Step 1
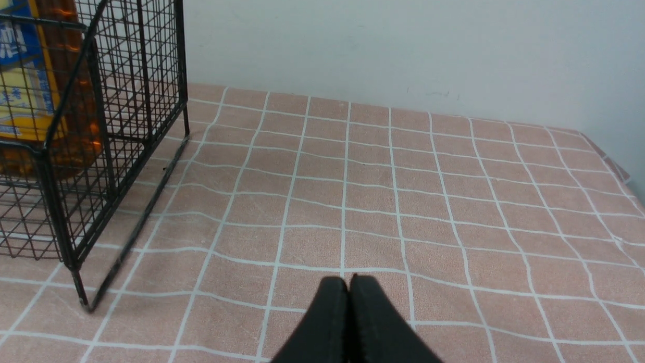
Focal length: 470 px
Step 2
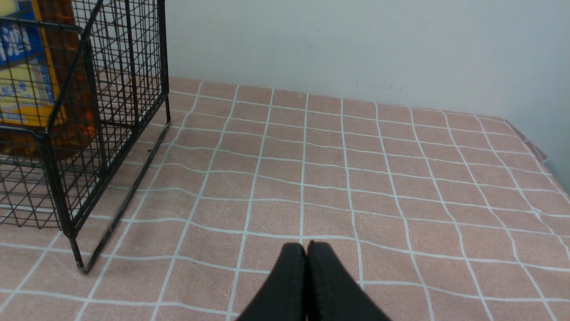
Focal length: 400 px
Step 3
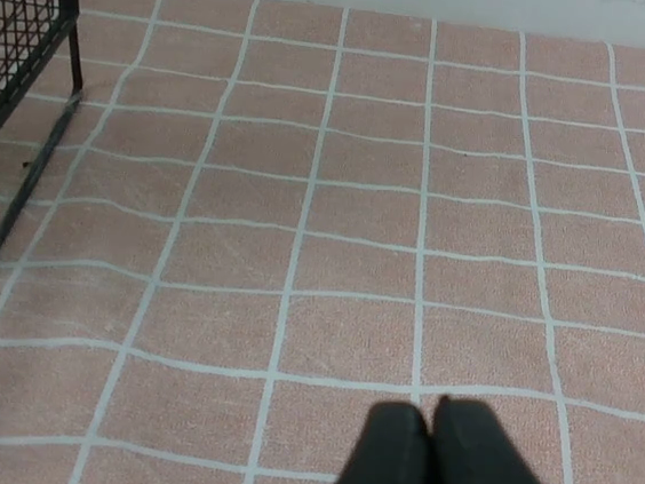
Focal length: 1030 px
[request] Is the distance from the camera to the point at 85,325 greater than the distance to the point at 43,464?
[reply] Yes.
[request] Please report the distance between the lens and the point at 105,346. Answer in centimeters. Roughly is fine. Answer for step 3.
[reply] 36 cm or so.
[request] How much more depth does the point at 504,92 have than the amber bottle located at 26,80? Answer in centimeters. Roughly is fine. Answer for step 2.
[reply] Approximately 26 cm.
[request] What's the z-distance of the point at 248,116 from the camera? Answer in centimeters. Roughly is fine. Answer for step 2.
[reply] The depth is 52 cm.
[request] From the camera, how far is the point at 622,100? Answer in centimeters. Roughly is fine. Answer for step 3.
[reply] I'd estimate 53 cm.
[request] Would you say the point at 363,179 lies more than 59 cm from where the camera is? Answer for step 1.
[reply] No.
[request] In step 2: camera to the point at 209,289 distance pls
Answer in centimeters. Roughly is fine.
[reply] 30 cm.
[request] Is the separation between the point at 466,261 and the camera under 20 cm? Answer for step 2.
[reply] No.
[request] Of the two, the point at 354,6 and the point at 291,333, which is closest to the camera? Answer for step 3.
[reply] The point at 291,333, I think.
